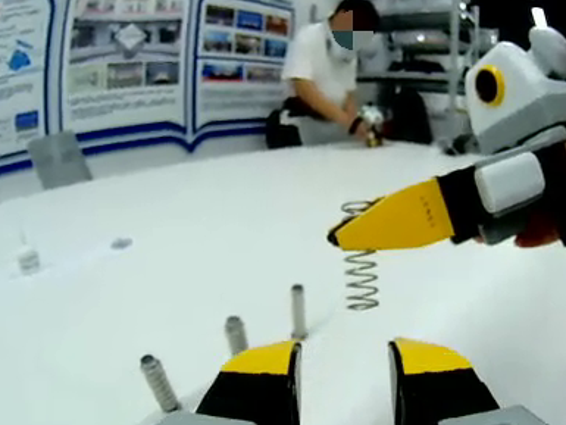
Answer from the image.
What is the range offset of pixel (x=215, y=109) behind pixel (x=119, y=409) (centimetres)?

216.3

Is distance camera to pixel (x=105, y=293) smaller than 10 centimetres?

No

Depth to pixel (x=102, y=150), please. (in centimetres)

187.6

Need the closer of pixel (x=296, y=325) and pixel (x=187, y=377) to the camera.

pixel (x=187, y=377)

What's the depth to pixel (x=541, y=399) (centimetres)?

15.6

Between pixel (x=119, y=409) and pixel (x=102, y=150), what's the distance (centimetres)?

210.6

